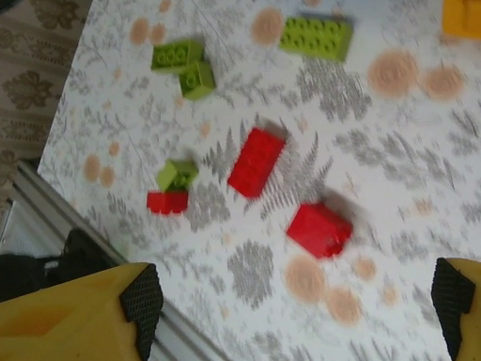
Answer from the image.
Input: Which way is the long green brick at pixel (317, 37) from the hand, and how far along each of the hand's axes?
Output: 2.3 centimetres right, 1.5 centimetres up, 26.5 centimetres forward.
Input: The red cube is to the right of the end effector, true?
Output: Yes.
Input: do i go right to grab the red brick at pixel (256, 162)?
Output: No.
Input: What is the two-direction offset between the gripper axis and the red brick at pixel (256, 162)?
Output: 3.3 centimetres left, 9.5 centimetres down.
